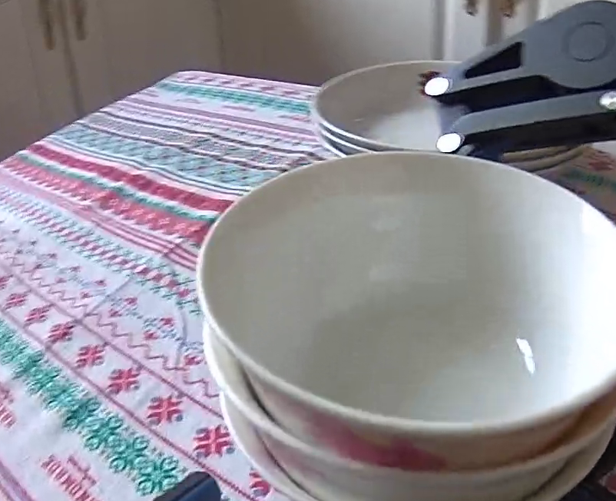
Tell me which of point (11,435) and the woven patterned tablecloth at (14,321) sits nearer to the lens.
Point (11,435)
Tell me which of point (381,69) and point (573,182) sits nearer to the lens.
Point (573,182)
Tell me which of point (54,268) and point (221,273) sits nearer to the lens.
Point (221,273)
Tell me which of point (297,43) and point (602,233) sits nearer to the lens.
Point (602,233)
Tell me the distance between point (573,182) and the woven patterned tablecloth at (14,321).
345mm
